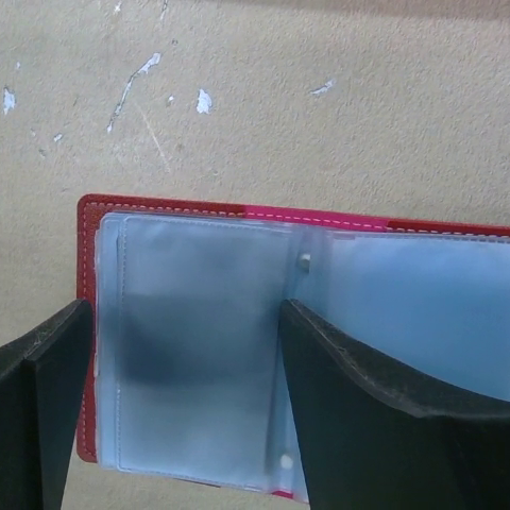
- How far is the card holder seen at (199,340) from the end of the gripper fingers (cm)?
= 1.8
